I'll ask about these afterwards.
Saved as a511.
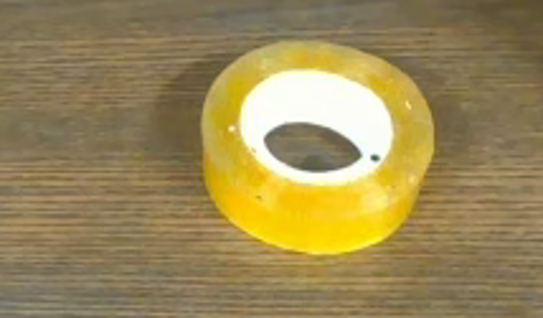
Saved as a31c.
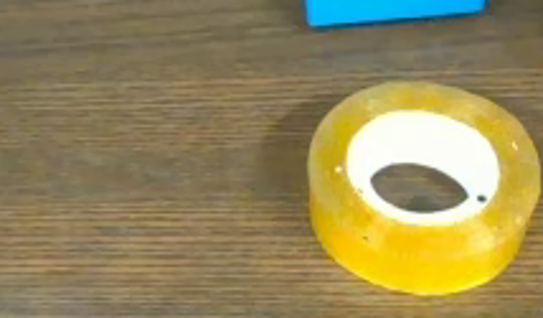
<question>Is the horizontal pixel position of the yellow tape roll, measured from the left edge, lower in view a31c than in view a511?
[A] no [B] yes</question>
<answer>[A]</answer>
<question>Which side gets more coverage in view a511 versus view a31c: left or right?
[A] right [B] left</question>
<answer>[A]</answer>
